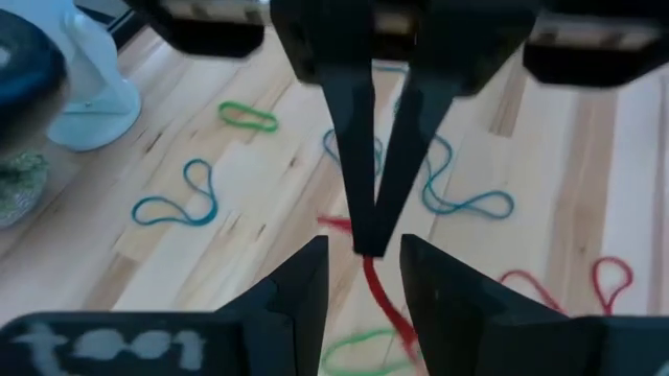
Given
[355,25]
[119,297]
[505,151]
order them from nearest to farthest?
[355,25], [119,297], [505,151]

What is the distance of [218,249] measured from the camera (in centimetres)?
30.0

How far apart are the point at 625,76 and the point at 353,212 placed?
115 millimetres

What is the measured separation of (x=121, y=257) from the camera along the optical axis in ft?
0.99

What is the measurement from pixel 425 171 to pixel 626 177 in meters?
0.18

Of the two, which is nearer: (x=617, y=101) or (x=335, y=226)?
(x=335, y=226)

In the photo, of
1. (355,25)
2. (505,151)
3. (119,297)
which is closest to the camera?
(355,25)

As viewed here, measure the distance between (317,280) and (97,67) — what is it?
1.175 feet

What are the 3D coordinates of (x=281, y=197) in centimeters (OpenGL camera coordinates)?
(-5.2, -0.6, -32.0)

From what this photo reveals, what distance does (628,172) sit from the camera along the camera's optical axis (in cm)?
30.8

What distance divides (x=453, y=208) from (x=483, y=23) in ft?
0.76

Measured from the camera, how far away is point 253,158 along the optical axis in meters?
0.34

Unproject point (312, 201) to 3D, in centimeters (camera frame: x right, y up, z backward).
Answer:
(-2.3, -0.9, -31.7)

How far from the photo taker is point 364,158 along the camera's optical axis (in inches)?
3.95

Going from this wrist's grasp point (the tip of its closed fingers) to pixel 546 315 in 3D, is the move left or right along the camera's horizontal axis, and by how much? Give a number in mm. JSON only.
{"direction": "right", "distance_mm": 27}

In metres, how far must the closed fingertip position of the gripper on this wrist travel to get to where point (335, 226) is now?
0.19

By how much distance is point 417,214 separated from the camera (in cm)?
30.2

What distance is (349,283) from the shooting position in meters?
0.28

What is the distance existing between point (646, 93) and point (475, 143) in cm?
19.5

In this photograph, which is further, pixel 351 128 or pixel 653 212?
pixel 653 212

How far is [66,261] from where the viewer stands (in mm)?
303

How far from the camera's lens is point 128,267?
29.7cm

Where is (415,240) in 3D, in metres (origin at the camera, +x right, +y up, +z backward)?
(0.024, -0.015, -0.101)

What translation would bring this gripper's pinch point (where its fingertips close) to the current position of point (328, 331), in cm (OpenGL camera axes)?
(-1.6, -8.9, -15.1)

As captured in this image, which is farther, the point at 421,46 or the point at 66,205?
the point at 66,205

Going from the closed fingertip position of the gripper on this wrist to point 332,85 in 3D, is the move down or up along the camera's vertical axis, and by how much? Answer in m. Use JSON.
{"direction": "up", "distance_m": 0.050}

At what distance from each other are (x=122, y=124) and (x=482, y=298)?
414 millimetres
